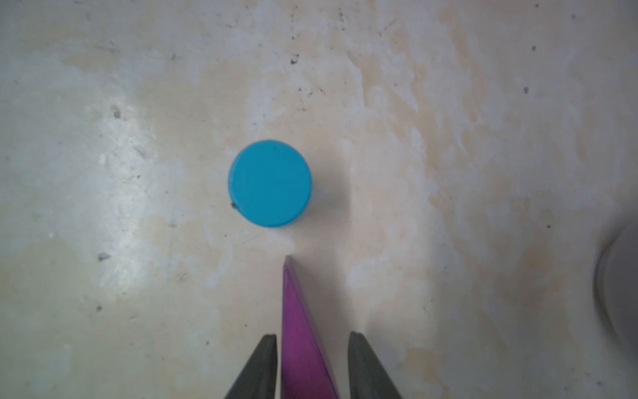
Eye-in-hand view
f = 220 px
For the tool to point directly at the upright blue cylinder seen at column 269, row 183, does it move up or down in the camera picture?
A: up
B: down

A

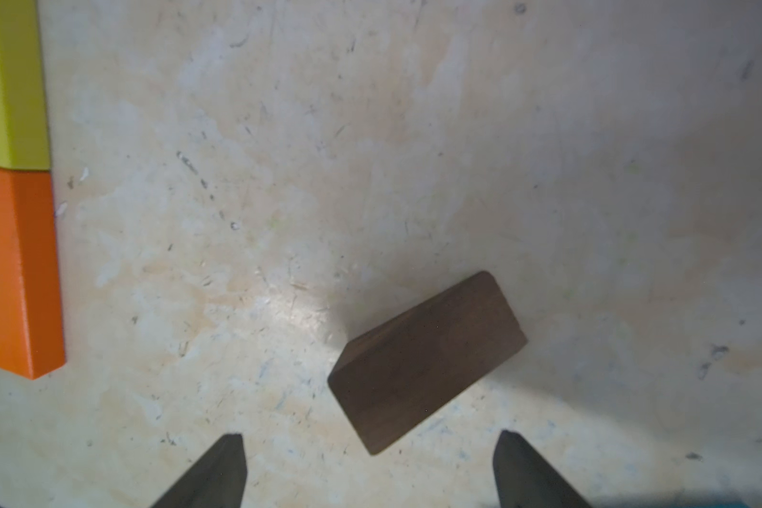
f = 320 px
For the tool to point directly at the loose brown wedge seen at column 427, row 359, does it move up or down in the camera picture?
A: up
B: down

A

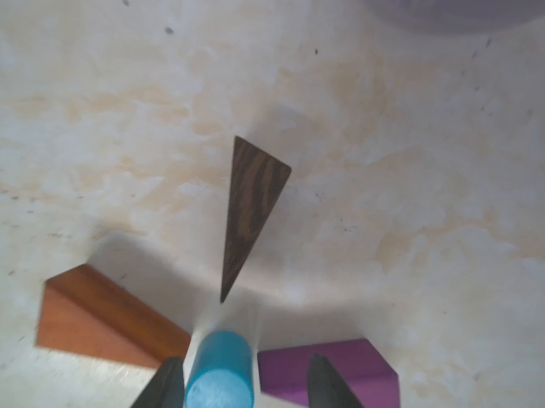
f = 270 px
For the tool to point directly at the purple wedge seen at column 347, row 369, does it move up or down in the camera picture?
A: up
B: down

B

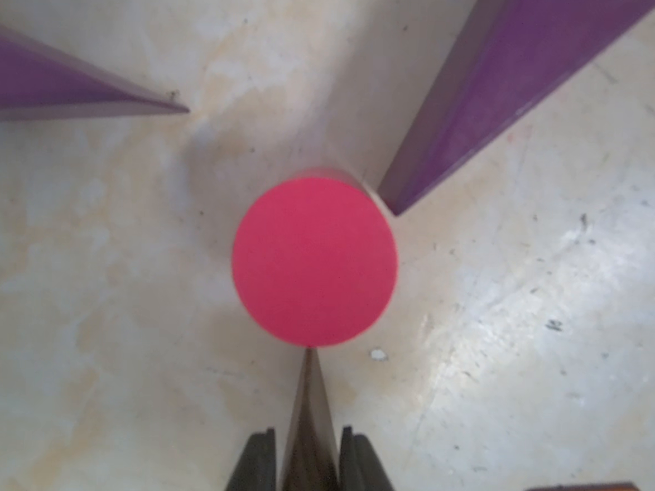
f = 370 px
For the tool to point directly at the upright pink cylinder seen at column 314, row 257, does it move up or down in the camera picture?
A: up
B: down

A

